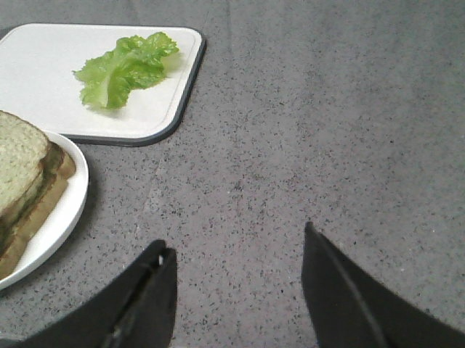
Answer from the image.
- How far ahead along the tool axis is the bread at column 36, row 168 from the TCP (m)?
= 0.193
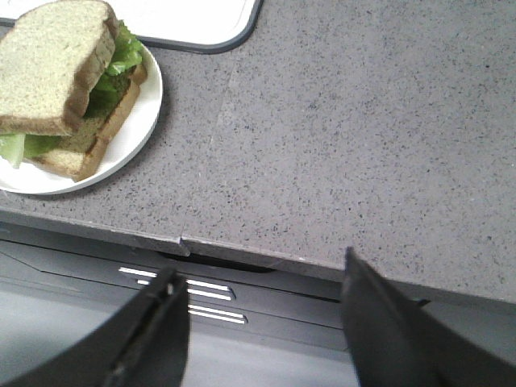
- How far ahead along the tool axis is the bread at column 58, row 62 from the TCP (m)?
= 0.225
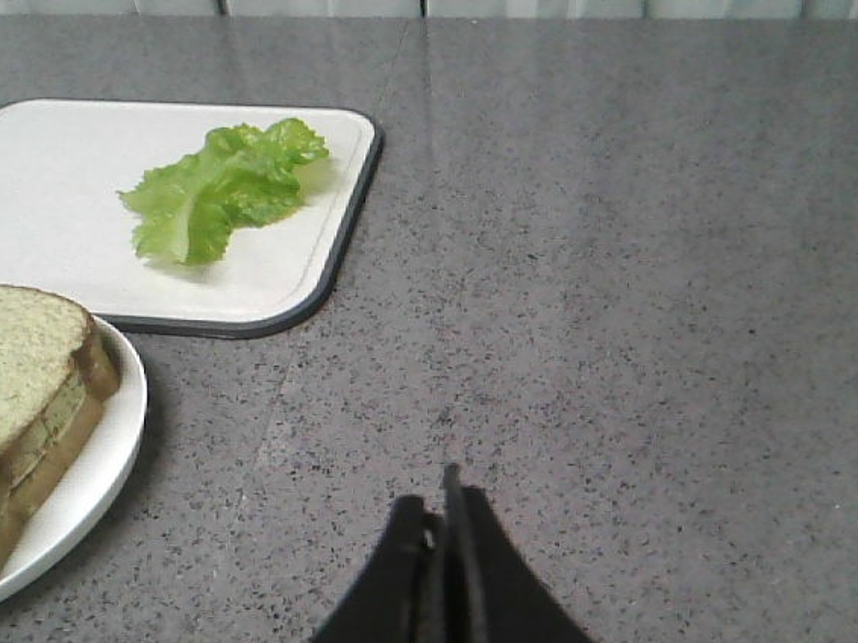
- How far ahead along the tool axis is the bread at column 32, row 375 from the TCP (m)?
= 0.206
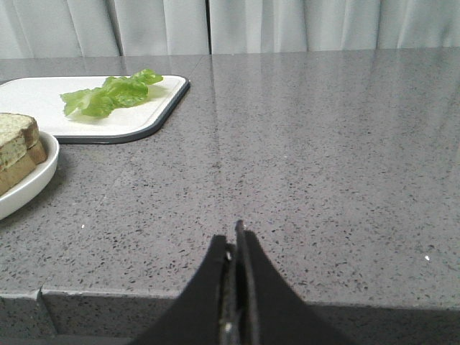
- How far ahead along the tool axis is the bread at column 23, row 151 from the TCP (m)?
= 0.192
